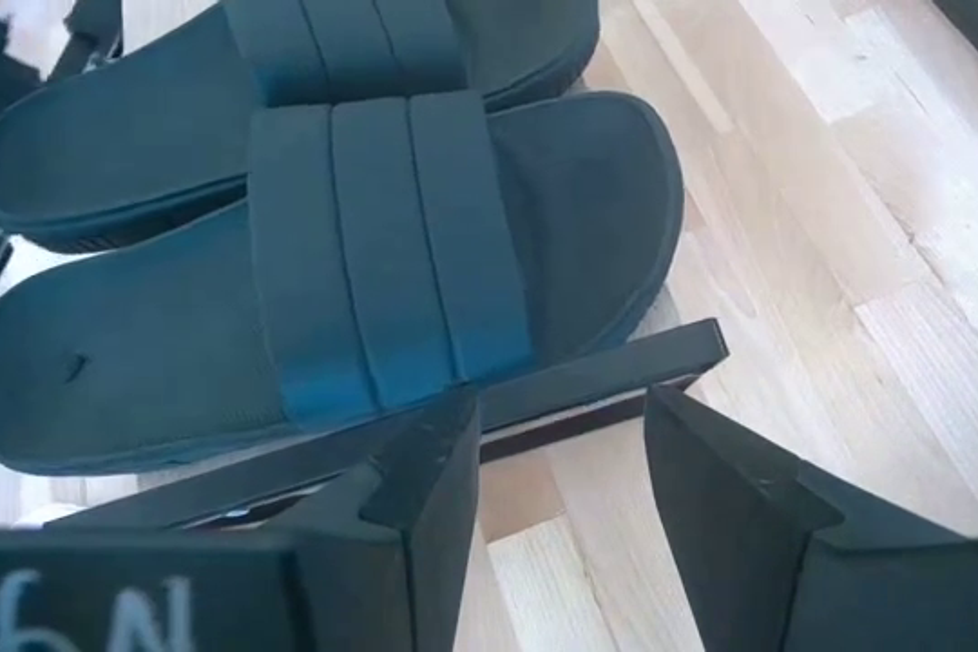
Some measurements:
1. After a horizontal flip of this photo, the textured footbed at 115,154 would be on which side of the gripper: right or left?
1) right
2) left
1) right
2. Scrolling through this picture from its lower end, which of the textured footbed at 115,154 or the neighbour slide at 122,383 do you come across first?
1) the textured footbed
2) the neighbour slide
2) the neighbour slide
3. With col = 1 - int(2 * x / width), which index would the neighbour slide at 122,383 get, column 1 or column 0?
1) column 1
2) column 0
1) column 1
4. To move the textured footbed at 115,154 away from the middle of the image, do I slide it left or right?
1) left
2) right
1) left
